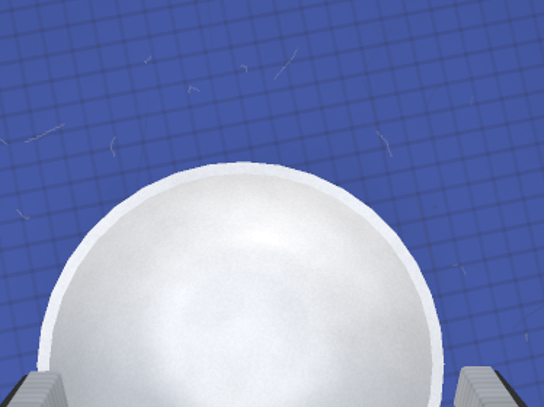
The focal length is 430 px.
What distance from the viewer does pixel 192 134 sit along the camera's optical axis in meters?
0.144

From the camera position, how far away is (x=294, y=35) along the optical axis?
0.481 ft

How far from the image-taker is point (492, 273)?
14.6 centimetres

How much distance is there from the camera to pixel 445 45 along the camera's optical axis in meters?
0.149

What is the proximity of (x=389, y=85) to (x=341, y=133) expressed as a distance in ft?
0.077

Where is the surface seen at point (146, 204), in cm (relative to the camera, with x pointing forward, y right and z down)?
(11.3, -3.3, 0.0)

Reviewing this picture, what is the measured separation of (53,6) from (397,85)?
11.9 centimetres

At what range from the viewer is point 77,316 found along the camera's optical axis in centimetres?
11.6

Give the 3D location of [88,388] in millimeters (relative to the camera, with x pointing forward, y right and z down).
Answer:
(119, -51, 52)

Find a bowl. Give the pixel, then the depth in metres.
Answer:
(243, 337), 0.138 metres

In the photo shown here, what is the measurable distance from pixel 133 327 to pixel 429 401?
0.087m

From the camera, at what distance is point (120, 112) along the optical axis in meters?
0.143

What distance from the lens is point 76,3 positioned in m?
0.144

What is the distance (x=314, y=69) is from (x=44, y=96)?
91 millimetres

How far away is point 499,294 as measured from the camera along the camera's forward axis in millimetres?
146
